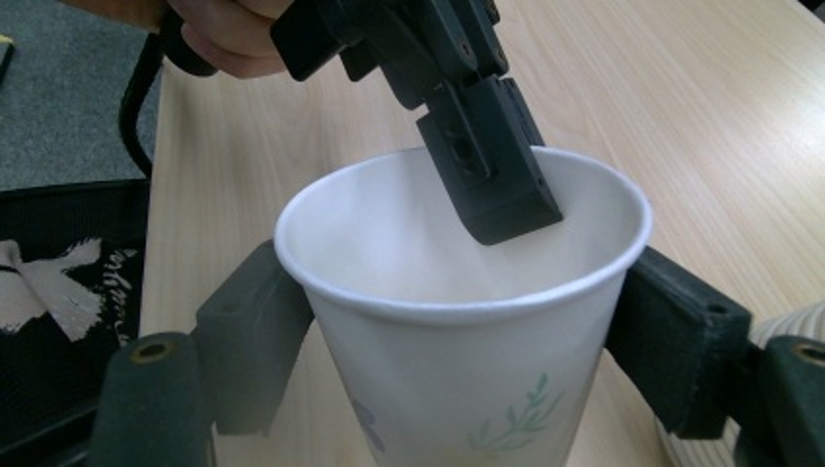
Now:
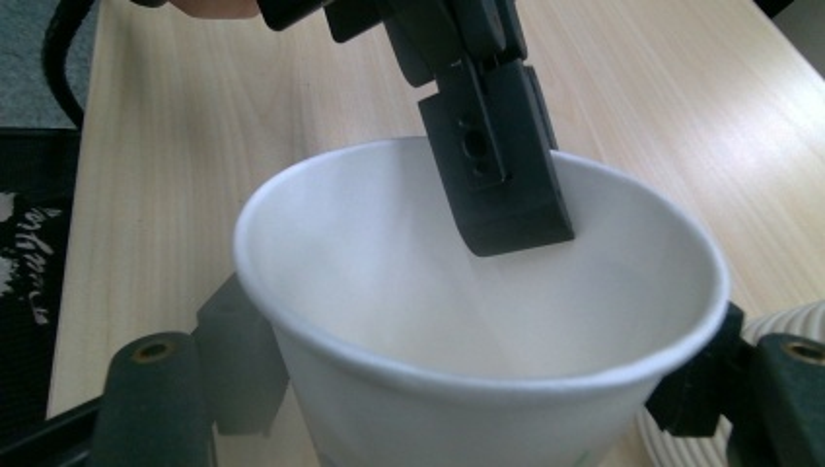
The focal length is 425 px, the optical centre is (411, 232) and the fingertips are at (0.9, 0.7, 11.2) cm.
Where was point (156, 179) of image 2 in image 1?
[209, 221]
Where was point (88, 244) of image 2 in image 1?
[158, 279]
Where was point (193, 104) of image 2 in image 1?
[237, 153]
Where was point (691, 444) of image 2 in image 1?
[706, 448]
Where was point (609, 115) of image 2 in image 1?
[626, 127]
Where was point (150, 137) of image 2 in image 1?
[204, 184]
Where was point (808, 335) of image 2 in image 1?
[820, 337]
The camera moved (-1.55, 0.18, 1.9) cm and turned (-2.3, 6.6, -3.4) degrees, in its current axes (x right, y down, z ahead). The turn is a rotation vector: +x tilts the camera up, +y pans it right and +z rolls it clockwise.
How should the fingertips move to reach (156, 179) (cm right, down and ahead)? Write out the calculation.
In image 1: (209, 221)
Lens distortion: small, but the shift is too small to rely on once the turn is undone
Estimated depth ≈ 17.5 cm
Right of the camera = (x - centre x) × depth / focal length = (156 - 411) × 17.5 / 425 = -10.5 cm
Down from the camera = (y - centre y) × depth / focal length = (179 - 232) × 17.5 / 425 = -2.2 cm
Offset = (right, down, depth) - fingertips = (-10.5, -2.2, 17.5) - (0.9, 0.7, 11.2) = (-11.4, -2.9, 6.3) cm
Between the fingers? no
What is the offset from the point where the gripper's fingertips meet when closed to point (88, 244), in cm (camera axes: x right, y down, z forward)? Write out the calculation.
In image 1: (158, 279)
Lens distortion: small
Without the rotation = (158, 279) rotated by (2.3, -6.6, 3.4) degrees = (85, 247)
Shift in x = 85 - 88 = -3 px, too small to triangulate
Estimated depth ≈ 15.7 cm
Right of the camera ≈ -12.1 cm
Down from the camera ≈ 0.4 cm
Offset = (right, down, depth) - fingertips = (-12.1, 0.4, 15.7) - (0.9, 0.7, 11.2) = (-13.0, -0.3, 4.5) cm
Between the fingers? no
